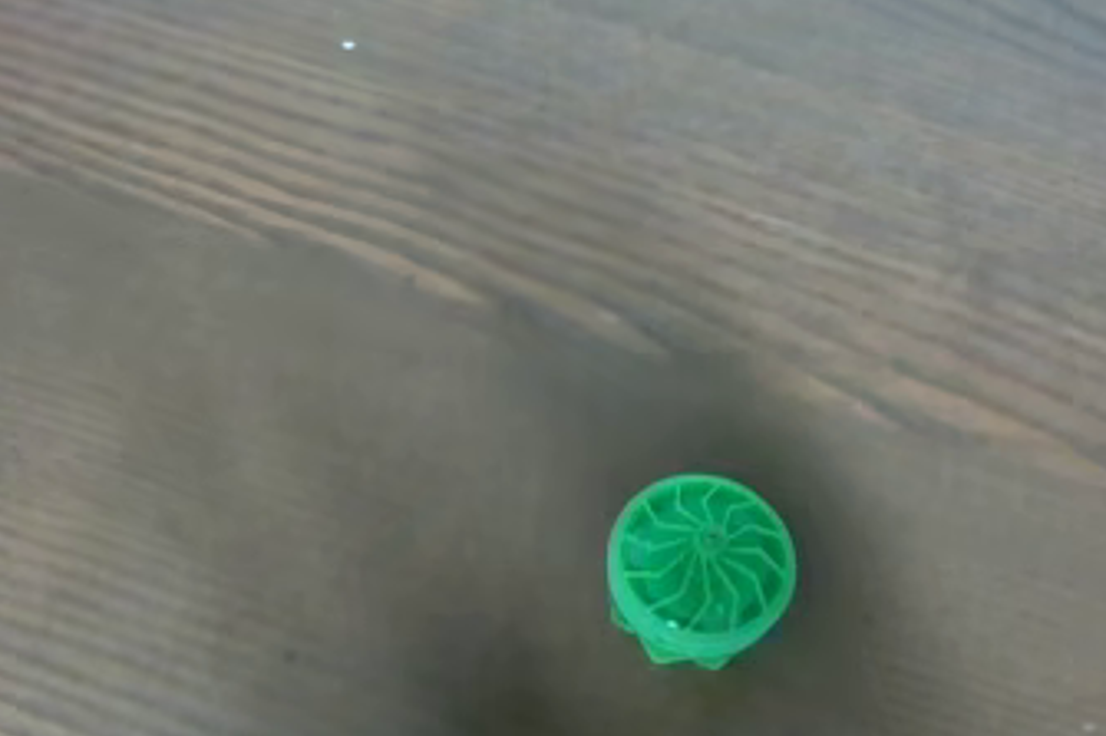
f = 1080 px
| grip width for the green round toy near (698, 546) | 5.0 centimeters |
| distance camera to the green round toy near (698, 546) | 29.3 centimeters |
